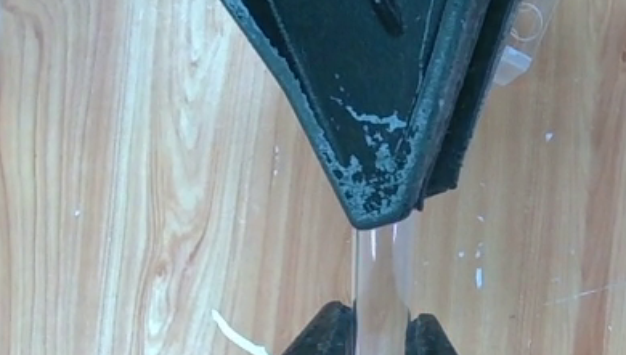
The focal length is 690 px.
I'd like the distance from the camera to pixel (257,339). 11.7 in.
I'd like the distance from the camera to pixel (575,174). 11.7 in.
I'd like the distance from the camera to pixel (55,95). 12.0 in.
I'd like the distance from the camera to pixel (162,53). 12.0 in.
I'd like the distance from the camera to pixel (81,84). 12.0 in.
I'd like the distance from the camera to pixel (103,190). 11.9 in.
